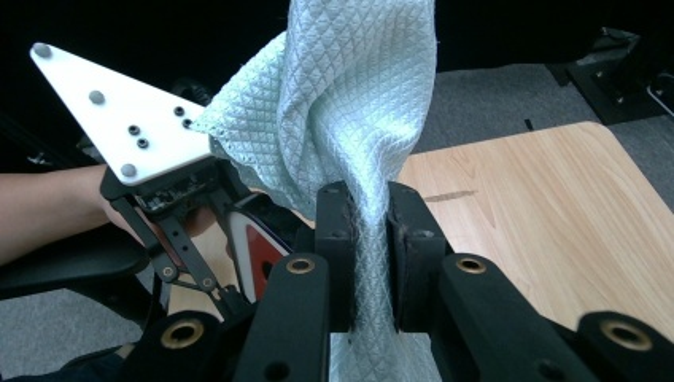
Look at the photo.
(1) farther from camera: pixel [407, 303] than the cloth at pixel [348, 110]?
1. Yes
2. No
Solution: 2.
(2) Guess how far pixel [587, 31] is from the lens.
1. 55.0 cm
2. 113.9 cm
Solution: 2.
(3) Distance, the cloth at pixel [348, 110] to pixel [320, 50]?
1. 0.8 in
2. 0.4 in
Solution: 1.
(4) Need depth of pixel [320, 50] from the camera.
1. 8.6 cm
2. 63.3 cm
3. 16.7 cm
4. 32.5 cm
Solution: 1.
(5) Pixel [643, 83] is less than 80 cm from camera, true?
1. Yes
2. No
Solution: 2.
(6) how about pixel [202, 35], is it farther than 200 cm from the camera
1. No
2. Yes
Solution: 1.
